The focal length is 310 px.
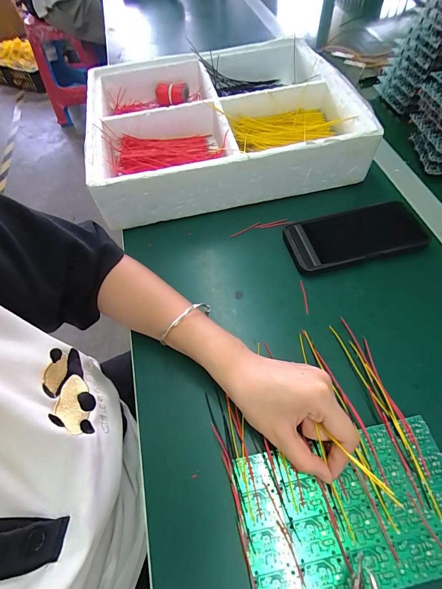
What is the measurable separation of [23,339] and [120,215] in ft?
0.81

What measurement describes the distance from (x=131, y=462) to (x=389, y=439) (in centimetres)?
28.7

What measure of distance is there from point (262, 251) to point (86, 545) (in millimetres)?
330

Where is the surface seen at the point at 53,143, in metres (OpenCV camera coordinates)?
(-1.068, -0.968, 1.991)

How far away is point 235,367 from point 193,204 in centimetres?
25.3

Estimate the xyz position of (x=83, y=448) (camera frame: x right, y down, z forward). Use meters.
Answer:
(-0.093, 0.104, 0.209)

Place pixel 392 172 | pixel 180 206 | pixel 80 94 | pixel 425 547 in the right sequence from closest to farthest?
pixel 425 547, pixel 180 206, pixel 392 172, pixel 80 94

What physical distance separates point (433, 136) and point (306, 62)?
0.26 m

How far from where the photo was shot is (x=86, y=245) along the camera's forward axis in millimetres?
298

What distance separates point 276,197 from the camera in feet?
1.46

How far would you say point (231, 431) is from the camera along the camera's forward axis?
11.01 inches

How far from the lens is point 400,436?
0.27 m

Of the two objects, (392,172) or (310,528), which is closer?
(310,528)

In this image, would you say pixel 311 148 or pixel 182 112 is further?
pixel 182 112

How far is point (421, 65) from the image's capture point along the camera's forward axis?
1.646ft

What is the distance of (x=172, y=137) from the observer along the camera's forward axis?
0.50 m

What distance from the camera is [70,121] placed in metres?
2.13

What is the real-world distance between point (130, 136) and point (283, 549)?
0.55 metres

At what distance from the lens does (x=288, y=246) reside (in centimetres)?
40.1

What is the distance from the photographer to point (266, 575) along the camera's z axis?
0.744 ft

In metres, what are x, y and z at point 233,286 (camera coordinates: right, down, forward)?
(0.015, -0.010, 0.381)

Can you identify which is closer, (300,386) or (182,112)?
(300,386)

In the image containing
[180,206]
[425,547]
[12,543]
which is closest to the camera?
[12,543]
